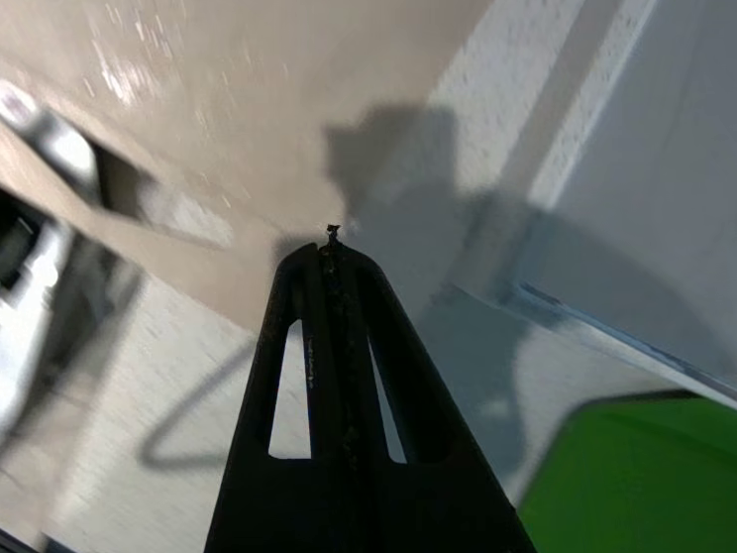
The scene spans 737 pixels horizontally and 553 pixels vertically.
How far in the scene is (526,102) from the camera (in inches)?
14.95

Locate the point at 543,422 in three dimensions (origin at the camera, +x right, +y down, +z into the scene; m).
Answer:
(0.110, 0.095, 0.433)

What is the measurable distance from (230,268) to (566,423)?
9.46 inches

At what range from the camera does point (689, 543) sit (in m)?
0.476

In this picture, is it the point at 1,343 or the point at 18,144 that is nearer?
the point at 18,144

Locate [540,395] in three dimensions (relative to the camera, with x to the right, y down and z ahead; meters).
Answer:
(0.107, 0.076, 0.428)

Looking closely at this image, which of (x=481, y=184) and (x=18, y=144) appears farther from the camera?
(x=481, y=184)

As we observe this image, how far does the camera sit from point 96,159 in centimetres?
33.3

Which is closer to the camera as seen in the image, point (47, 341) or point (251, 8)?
point (251, 8)

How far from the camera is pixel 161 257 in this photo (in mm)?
351

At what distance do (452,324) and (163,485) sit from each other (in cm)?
20.4

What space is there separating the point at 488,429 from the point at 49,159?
0.313 m

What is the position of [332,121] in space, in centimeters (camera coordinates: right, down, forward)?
(-2.1, -8.5, 35.5)

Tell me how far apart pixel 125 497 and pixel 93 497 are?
20 millimetres

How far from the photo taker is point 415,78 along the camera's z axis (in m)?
0.360

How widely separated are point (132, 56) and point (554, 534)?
404 mm

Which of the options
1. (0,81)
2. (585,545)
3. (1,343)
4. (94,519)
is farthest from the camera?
(1,343)

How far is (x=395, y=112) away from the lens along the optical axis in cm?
36.3

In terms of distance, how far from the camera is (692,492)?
47.0 centimetres

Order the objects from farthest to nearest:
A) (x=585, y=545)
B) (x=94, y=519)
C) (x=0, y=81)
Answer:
1. (x=585, y=545)
2. (x=94, y=519)
3. (x=0, y=81)

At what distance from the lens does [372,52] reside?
351 millimetres

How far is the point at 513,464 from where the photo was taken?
1.431 ft

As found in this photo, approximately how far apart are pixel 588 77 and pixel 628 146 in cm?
5.0
